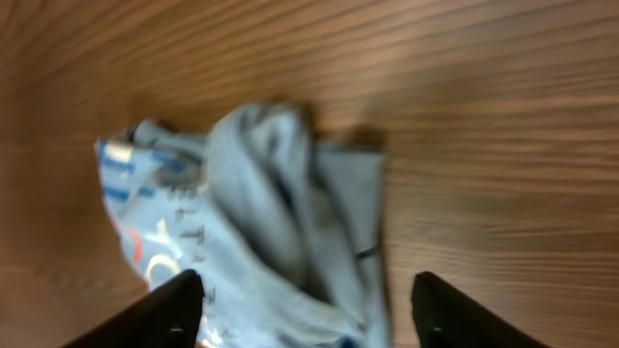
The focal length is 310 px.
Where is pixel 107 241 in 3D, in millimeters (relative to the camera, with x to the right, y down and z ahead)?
(-207, 72, 325)

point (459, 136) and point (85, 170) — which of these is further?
point (85, 170)

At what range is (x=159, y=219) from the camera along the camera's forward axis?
0.197 metres

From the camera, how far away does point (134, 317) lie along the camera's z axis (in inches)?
2.50

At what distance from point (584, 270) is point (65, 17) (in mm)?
406

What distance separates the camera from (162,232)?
20.0 cm

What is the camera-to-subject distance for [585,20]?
0.476 ft

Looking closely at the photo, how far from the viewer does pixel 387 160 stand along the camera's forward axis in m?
0.198

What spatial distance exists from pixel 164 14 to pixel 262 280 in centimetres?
19.4

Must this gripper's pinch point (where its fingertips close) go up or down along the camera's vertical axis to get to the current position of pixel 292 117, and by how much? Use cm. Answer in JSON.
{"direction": "up", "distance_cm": 6.5}

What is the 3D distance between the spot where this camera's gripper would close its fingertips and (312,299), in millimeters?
81

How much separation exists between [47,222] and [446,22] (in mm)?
436

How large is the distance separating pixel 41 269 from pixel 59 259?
0.163 feet

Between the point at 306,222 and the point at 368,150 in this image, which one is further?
the point at 368,150

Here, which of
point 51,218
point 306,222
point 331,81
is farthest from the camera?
point 51,218

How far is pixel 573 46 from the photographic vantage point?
150mm

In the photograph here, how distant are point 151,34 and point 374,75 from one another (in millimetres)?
167

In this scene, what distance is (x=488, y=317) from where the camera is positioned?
0.210 ft

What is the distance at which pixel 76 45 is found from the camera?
25.7cm

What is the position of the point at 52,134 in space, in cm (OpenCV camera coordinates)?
(-24.7, -3.7, 30.3)

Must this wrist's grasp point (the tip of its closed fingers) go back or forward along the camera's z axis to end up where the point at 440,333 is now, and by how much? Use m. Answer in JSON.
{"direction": "back", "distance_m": 0.018}

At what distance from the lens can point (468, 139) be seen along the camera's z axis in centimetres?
17.8

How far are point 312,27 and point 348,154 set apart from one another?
0.080 m

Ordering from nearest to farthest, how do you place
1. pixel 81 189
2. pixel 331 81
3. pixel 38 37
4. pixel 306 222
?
pixel 306 222 < pixel 331 81 < pixel 38 37 < pixel 81 189

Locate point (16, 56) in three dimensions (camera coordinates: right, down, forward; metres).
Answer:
(-0.266, -0.107, 0.286)

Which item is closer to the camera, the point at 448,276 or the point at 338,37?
the point at 338,37

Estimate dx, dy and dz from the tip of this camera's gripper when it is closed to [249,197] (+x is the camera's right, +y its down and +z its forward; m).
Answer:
(-0.030, -0.022, 0.068)
